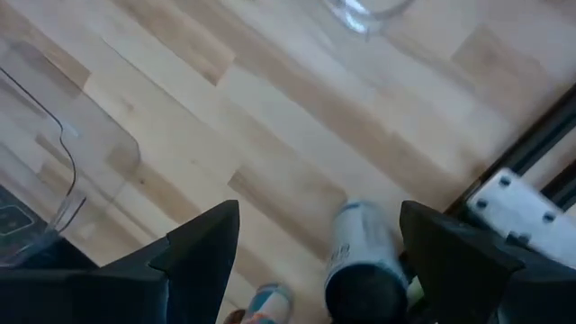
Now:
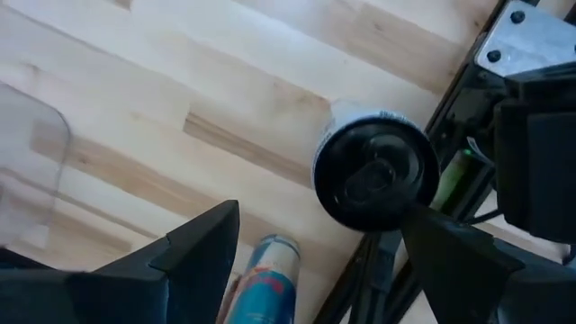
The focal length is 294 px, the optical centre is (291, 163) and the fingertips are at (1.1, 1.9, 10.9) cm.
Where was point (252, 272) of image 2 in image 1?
[254, 316]
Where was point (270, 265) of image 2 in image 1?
[269, 313]
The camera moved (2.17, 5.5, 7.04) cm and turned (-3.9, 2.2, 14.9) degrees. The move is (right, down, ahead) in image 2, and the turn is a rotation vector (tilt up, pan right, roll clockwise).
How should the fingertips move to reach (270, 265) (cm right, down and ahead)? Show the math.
Match in image 1: (269, 313)
Lens distortion: small, but the parallax is too slight for a reliable depth
Estimated depth ≈ 26.4 cm
Right of the camera = (x - centre x) · depth / focal length = (270 - 291) · 26.4 / 294 = -1.9 cm
Down from the camera = (y - centre y) · depth / focal length = (265 - 163) · 26.4 / 294 = 9.2 cm
Offset = (right, down, depth) - fingertips = (-1.9, 9.2, 26.4) - (1.1, 1.9, 10.9) = (-3.0, 7.3, 15.5) cm
Would closing now pinch that exact spot? no
